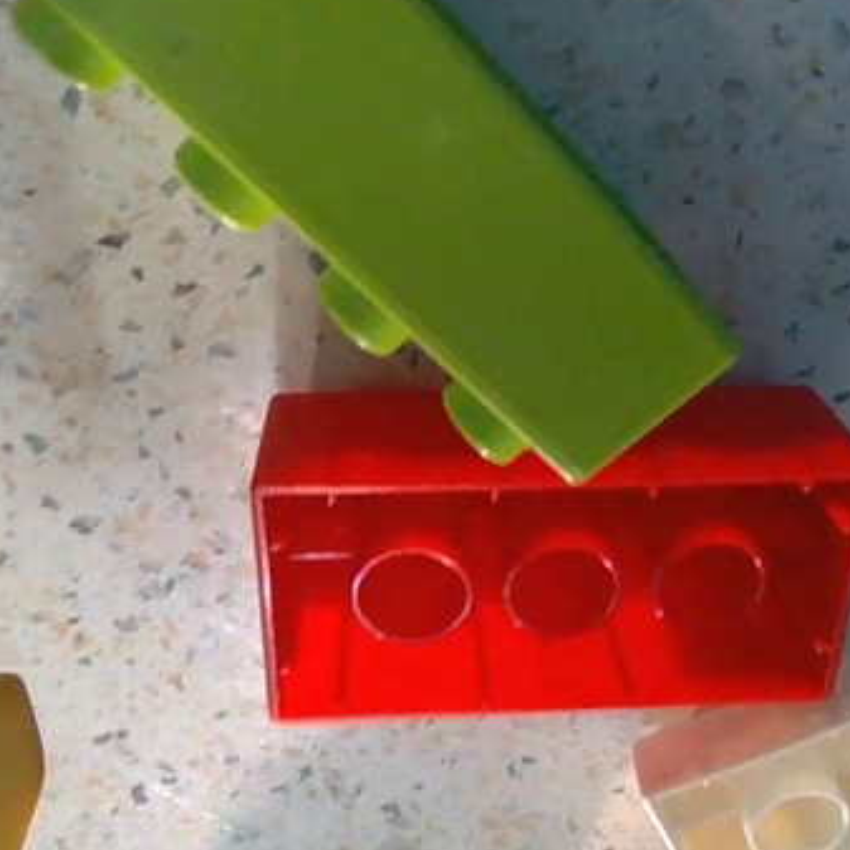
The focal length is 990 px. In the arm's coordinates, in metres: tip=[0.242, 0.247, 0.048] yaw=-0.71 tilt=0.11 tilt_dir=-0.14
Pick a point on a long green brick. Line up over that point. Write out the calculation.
Long green brick: at (349, 119)
Going straight down, the gripper lands at: (465, 610)
Error right in the picture ≈ -0.009 m
Error up in the picture ≈ 0.055 m
Picture right, in the arm's axes = (cos(yaw), sin(yaw)) = (cos(-0.71), sin(-0.71)) = (0.758, -0.652)
Picture up, in the arm's axes = (-sin(yaw), cos(yaw)) = (0.652, 0.758)
Move = error right × picture right + error up × picture up = -0.009 × (0.758, -0.652) + 0.055 × (0.652, 0.758) = (0.029, 0.048) m
Goal = tip + move = (0.242, 0.247) + (0.029, 0.048) = (0.271, 0.295) m
Length of the move = √(0.029² + 0.048²) = 0.056 m
Lined up to begin with (within 0.02 m)? 0.056 ≥ 0.02, so no
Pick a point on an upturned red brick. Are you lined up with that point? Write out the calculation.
Upturned red brick: at (563, 548)
Going straight down, the gripper lands at: (465, 610)
Error right in the picture ≈ 0.010 m
Error up in the picture ≈ 0.008 m
Picture right, in the arm's axes = (cos(yaw), sin(yaw)) = (cos(-0.71), sin(-0.71)) = (0.758, -0.652)
Picture up, in the arm's axes = (-sin(yaw), cos(yaw)) = (0.652, 0.758)
Move = error right × picture right + error up × picture up = 0.010 × (0.758, -0.652) + 0.008 × (0.652, 0.758) = (0.013, 0.000) m
Goal = tip + move = (0.242, 0.247) + (0.013, 0.000) = (0.255, 0.247) m
Length of the move = √(0.013² + 0.000²) = 0.013 m
Lined up (within 0.02 m)? 0.013 < 0.02, so yes
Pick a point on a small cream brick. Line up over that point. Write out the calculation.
Small cream brick: at (803, 838)
Going straight down, the gripper lands at: (465, 610)
Error right in the picture ≈ 0.042 m
Error up in the picture ≈ -0.039 m
Picture right, in the arm's axes = (cos(yaw), sin(yaw)) = (cos(-0.71), sin(-0.71)) = (0.758, -0.652)
Picture up, in the arm's axes = (-sin(yaw), cos(yaw)) = (0.652, 0.758)
Move = error right × picture right + error up × picture up = 0.042 × (0.758, -0.652) + (-0.039) × (0.652, 0.758) = (0.006, -0.057) m
Goal = tip + move = (0.242, 0.247) + (0.006, -0.057) = (0.248, 0.190) m
Length of the move = √(0.006² + (-0.057)²) = 0.057 m
Lined up to begin with (within 0.02 m)? 0.057 ≥ 0.02, so no
